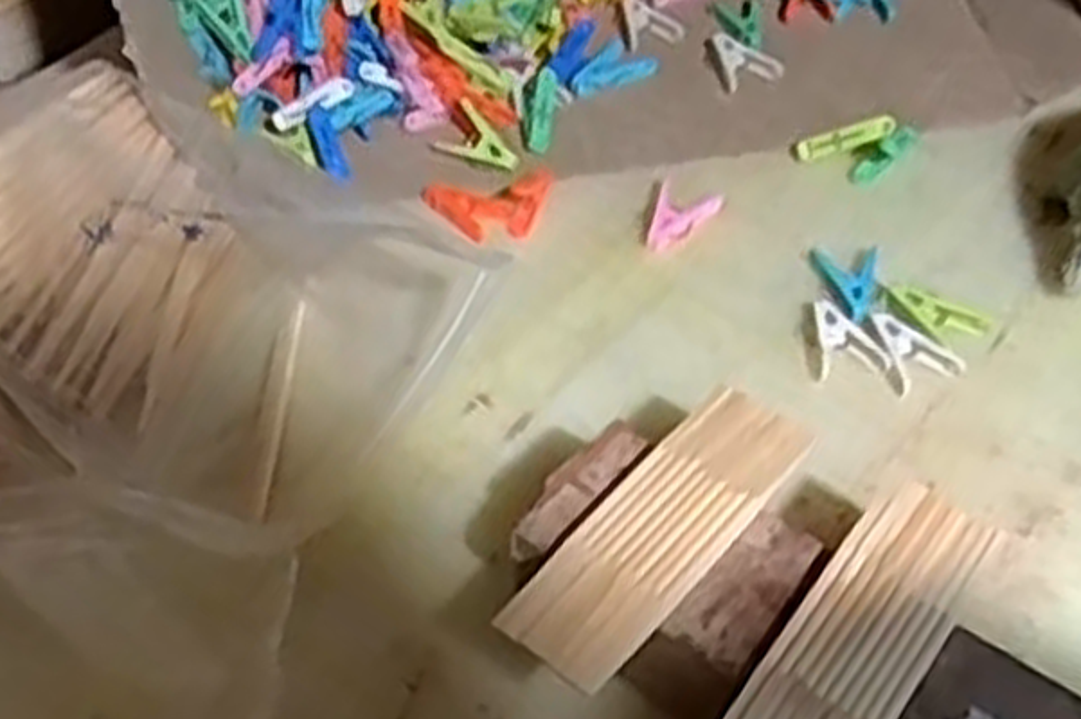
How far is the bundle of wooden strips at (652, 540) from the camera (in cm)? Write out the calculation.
Opposite edges: (769, 407), (543, 661)
Actual size ~ 15.0 cm
Size in pixels = sqrt((769 - 543)**2 + (661 - 407)**2) = 340 px
Focal length ~ 1350 px
Depth = focal length * actual size / size in pixels = 1350 * 15.0 / 340 = 59.6 cm
